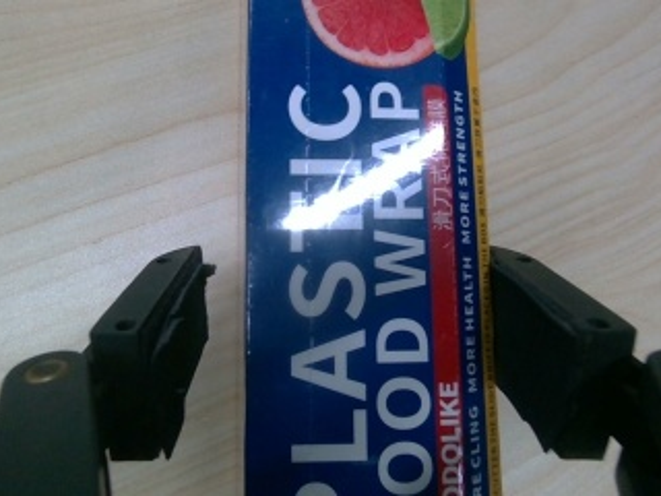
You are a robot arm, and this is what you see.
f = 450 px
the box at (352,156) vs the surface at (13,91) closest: box at (352,156)
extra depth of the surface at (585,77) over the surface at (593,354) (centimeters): 9.9
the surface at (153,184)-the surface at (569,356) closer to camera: surface at (569,356)
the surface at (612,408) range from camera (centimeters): 7.4
